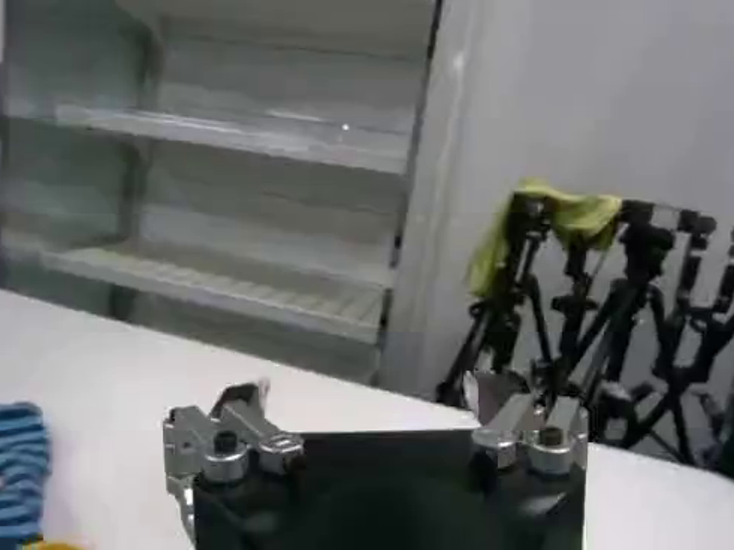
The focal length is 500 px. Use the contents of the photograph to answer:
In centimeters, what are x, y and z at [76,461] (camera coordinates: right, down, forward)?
(-23.0, 14.7, 38.2)

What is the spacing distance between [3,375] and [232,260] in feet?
3.146

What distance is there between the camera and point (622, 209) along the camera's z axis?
106.5 cm

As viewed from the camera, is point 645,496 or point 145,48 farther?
point 145,48

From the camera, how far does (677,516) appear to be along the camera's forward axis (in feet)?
1.445

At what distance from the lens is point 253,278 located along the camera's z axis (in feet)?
4.311

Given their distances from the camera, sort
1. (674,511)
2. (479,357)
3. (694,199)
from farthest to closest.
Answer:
(694,199) > (479,357) > (674,511)

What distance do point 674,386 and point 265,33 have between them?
139.1 centimetres

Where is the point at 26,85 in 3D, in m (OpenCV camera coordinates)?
(-0.790, -0.437, 1.131)

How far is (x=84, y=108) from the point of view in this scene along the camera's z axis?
1185 mm

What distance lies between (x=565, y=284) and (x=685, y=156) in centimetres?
48.2

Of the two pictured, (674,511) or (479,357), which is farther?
(479,357)

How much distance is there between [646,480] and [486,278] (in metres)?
0.670

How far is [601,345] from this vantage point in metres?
1.087

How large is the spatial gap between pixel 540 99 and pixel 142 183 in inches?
48.58

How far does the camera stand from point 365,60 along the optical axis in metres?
1.376

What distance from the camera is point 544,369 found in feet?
3.656

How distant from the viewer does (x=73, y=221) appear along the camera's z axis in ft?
4.439

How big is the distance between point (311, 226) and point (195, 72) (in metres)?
0.589

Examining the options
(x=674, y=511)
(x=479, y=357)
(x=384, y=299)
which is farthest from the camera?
(x=479, y=357)

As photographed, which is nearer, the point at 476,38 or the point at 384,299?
the point at 384,299

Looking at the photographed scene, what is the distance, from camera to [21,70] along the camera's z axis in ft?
3.648

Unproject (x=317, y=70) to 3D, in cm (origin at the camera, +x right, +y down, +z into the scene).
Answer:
(-14.1, -57.7, 140.9)
